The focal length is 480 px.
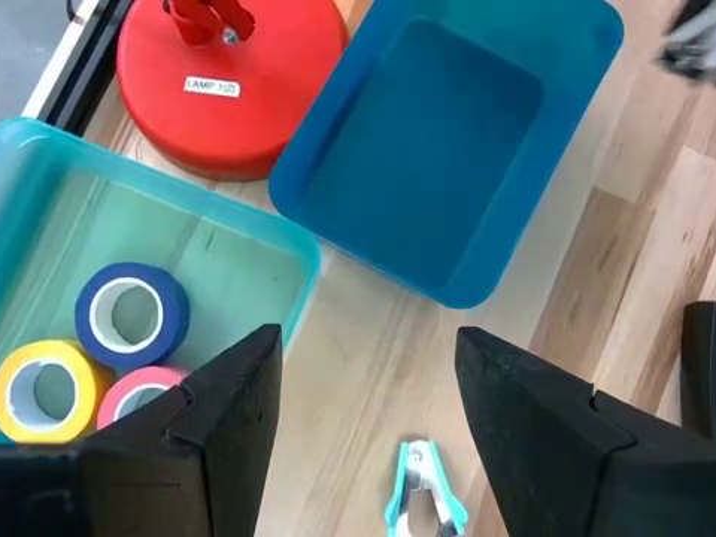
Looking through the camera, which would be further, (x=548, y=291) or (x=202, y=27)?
(x=548, y=291)

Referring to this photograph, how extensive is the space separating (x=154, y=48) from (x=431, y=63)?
0.585 feet

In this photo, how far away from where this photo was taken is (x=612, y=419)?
67 millimetres

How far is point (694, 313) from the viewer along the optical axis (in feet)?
1.004

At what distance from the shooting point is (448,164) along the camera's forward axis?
31.9 cm

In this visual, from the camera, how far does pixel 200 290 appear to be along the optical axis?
0.301 meters

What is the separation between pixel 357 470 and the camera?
295 millimetres

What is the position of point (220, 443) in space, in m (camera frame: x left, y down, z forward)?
(0.018, 0.023, 0.063)

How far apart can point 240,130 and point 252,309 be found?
0.110 meters

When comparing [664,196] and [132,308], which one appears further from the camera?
[664,196]

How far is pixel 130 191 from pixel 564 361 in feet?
0.974

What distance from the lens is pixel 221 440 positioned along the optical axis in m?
0.063

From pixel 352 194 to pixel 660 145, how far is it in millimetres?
207

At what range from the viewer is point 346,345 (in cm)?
30.3

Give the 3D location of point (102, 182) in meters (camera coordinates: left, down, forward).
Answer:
(0.166, -0.056, 0.302)

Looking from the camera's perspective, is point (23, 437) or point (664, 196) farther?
point (664, 196)

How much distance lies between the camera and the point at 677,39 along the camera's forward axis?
186 millimetres
